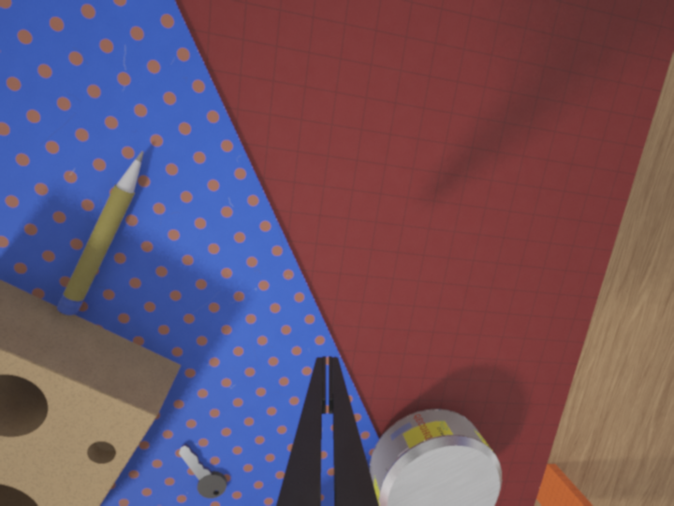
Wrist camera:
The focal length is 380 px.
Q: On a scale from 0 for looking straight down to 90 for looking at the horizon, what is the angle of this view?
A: 16°
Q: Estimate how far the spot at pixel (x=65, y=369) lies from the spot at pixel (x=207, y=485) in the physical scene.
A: 0.132 meters
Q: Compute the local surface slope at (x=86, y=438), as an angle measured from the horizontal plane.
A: 0°
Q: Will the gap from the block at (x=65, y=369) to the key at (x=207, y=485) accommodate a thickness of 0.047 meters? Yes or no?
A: No
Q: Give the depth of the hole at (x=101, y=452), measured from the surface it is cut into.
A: 0.009 meters
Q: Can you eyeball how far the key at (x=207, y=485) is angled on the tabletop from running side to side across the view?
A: 56°
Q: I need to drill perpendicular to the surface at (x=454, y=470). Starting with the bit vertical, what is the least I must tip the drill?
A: 0°
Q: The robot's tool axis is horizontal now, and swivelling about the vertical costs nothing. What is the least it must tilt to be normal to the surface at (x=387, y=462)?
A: 1°
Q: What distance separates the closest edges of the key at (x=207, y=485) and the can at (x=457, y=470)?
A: 0.099 meters
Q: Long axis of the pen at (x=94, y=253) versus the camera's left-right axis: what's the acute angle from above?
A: 60°
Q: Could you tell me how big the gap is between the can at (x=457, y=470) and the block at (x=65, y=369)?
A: 0.143 meters
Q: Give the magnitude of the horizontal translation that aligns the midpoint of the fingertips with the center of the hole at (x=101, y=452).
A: 0.123 meters
